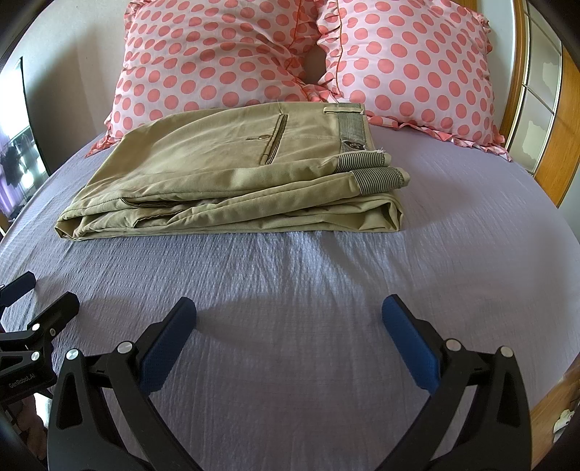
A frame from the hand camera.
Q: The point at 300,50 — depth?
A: 14.5 in
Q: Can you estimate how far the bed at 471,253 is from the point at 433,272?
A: 2.1 in
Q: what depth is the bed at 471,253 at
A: 5.4 in
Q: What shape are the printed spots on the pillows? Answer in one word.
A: Round
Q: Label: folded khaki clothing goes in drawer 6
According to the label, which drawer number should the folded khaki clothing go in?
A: Drawer 6
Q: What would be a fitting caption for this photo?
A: A robot gripper reaches over a bed with folded khaki clothing and two patterned pillows.
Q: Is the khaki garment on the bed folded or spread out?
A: The khaki garment is folded.
